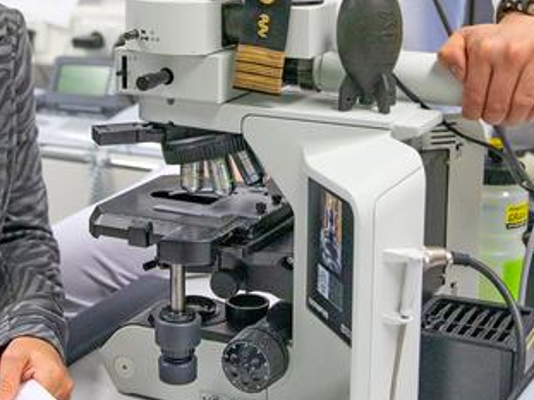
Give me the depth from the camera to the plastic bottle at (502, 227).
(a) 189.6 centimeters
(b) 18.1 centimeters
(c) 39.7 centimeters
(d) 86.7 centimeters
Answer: a
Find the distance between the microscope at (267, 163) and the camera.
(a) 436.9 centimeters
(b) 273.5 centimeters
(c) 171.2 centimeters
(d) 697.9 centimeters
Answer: c
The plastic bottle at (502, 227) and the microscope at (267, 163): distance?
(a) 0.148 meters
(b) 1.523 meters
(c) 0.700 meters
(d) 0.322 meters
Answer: d
